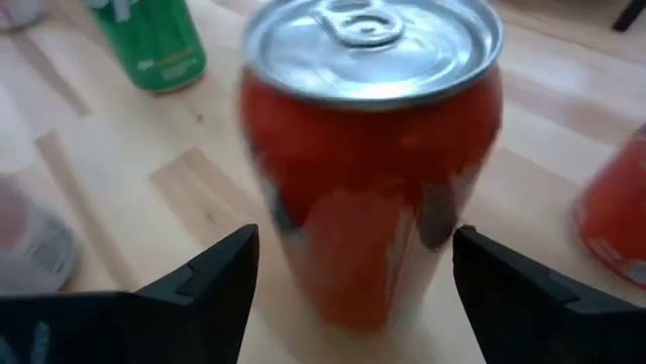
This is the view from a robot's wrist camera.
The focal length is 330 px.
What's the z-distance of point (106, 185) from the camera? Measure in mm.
It's 213 mm away.
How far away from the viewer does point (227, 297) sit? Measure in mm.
Looks like 77 mm.
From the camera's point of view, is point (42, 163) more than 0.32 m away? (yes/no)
No
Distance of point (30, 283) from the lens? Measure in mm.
Somewhere near 157 mm.
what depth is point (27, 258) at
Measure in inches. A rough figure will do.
6 in or so.
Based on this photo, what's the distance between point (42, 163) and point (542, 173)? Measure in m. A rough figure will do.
That's roughly 0.33 m.
